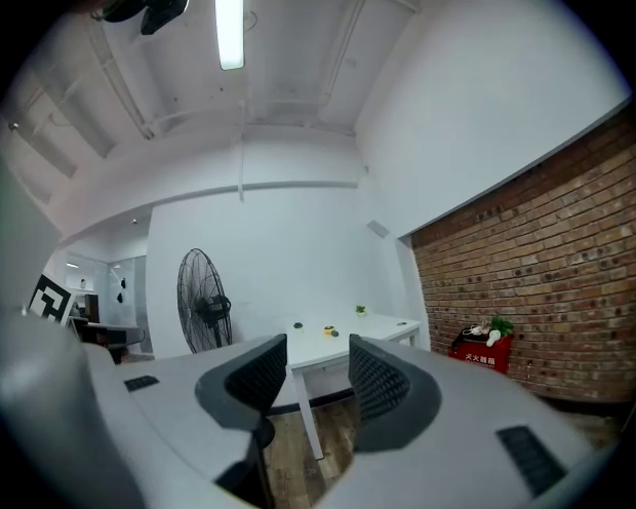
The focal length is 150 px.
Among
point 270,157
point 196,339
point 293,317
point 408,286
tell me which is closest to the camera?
point 196,339

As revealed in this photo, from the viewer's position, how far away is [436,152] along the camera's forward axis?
83.4 cm

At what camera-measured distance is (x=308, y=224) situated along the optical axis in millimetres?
1402

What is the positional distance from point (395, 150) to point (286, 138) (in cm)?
118.8

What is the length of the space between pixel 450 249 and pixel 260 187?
1.74 metres

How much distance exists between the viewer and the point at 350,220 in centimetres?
151.3

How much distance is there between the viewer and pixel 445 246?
3.389 feet

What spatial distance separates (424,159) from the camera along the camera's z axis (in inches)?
37.38

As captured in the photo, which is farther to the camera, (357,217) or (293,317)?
(357,217)

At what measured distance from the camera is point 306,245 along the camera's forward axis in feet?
4.42

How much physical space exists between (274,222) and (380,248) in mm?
1055

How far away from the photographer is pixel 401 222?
4.259ft

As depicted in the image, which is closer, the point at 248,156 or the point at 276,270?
the point at 276,270

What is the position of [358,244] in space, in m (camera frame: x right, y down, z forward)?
(0.390, -0.095, 1.465)

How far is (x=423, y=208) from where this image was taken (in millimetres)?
1059

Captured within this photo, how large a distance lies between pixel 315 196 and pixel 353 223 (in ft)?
1.51

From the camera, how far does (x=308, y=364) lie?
0.60m

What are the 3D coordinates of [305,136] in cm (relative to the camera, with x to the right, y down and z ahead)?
(-15.4, -140.1, 160.4)

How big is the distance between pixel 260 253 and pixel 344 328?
2.883 feet

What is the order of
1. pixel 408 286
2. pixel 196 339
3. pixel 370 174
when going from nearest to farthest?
pixel 196 339 < pixel 408 286 < pixel 370 174

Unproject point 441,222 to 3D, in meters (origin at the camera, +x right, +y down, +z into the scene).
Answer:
(0.993, -0.268, 1.044)

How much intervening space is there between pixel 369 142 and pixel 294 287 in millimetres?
1759
